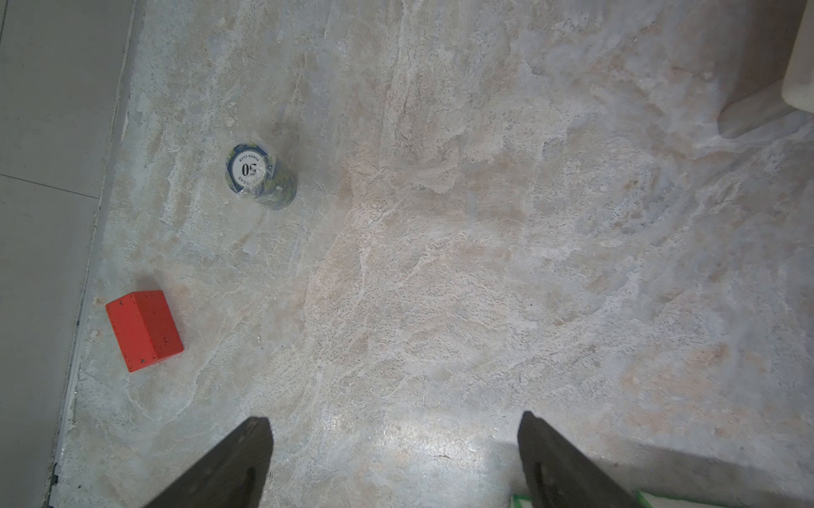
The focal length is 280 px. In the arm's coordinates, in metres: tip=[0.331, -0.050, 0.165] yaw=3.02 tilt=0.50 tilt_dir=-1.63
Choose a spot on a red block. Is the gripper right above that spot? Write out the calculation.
Red block: at (143, 329)
Where the gripper would land: (402, 333)
Offset right in the image ≈ -0.212 m
Offset up in the image ≈ 0.007 m
Image right, in the arm's axes = (cos(yaw), sin(yaw)) = (cos(3.02), sin(3.02)) = (-0.993, 0.121)
Image up, in the arm's axes = (-sin(yaw), cos(yaw)) = (-0.121, -0.993)
Move = offset right × image right + offset up × image up = -0.212 × (-0.993, 0.121) + 0.007 × (-0.121, -0.993) = (0.210, -0.033) m
Target = tip + move = (0.331, -0.050) + (0.210, -0.033) = (0.541, -0.083) m
Length of the move = √(0.210² + (-0.033)²) = 0.213 m
Lined up (within 0.02 m)? 0.213 ≥ 0.02, so no
